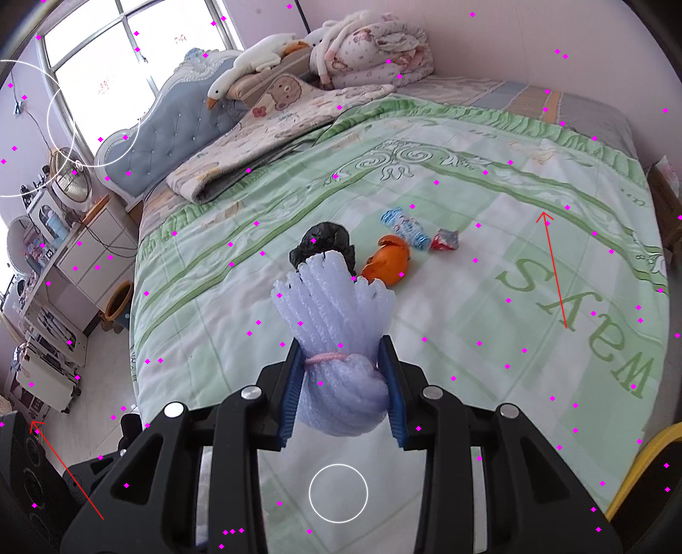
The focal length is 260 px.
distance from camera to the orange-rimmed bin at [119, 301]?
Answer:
From where the picture was taken, the orange-rimmed bin at [119, 301] is about 1.108 m away.
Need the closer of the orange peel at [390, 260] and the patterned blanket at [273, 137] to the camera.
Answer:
Of the orange peel at [390, 260] and the patterned blanket at [273, 137], the camera is closer to the orange peel.
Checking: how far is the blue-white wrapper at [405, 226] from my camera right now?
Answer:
Seen from the camera, the blue-white wrapper at [405, 226] lies at a depth of 0.300 m.
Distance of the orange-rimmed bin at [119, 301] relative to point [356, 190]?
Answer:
distance from point [356, 190] to the orange-rimmed bin at [119, 301] is roughly 1.520 m
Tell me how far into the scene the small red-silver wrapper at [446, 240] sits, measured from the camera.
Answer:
The small red-silver wrapper at [446, 240] appears at a camera distance of 0.260 m.
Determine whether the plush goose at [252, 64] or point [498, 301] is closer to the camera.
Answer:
Looking at the plush goose at [252, 64] and point [498, 301], the camera sits closer to point [498, 301].
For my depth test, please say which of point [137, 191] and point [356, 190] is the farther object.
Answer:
Of point [137, 191] and point [356, 190], the more distant from the viewpoint is point [137, 191].
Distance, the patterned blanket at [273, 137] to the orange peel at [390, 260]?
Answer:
The 3D distance between the patterned blanket at [273, 137] and the orange peel at [390, 260] comes to 0.699 m.
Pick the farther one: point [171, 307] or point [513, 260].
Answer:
From the camera's viewpoint, the farther of point [171, 307] and point [513, 260] is point [171, 307].
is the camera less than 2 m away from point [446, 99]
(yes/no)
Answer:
yes
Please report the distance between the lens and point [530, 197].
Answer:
The photo places point [530, 197] at a depth of 0.291 m.
